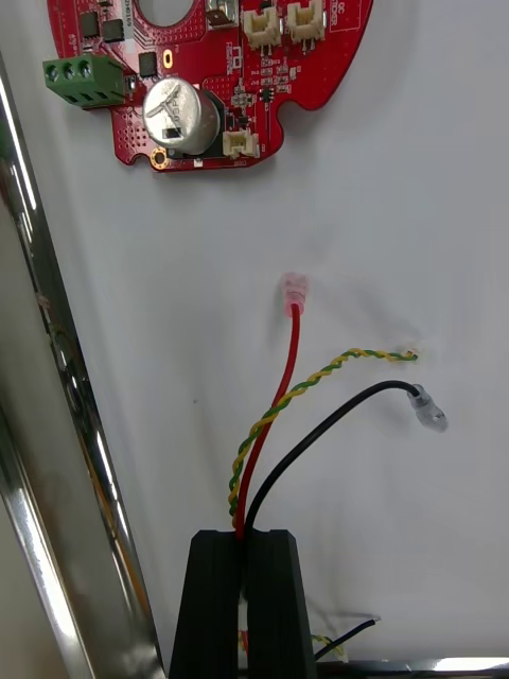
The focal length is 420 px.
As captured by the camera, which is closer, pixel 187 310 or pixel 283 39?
pixel 283 39

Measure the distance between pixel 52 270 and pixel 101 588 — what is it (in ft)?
0.39

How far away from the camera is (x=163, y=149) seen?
0.394 ft

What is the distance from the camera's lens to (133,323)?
143 millimetres

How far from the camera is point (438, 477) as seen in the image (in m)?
0.15

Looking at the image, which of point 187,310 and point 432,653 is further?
point 432,653

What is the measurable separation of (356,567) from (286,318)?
10.3 centimetres

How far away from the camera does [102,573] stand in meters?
0.16

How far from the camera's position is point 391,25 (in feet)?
0.36

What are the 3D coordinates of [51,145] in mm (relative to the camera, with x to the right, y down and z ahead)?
(-61, -60, 130)

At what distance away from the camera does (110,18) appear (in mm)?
115

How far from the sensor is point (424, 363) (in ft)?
0.45

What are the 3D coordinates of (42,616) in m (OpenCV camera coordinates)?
(-0.093, 0.128, 0.190)

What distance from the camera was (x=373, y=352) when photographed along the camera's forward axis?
136mm

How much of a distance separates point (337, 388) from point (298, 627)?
0.252ft

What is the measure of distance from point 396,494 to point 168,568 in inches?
3.79

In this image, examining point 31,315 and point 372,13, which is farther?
point 31,315

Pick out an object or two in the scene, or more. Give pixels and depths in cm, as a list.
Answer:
- round red circuit board (202, 74): 11.1 cm
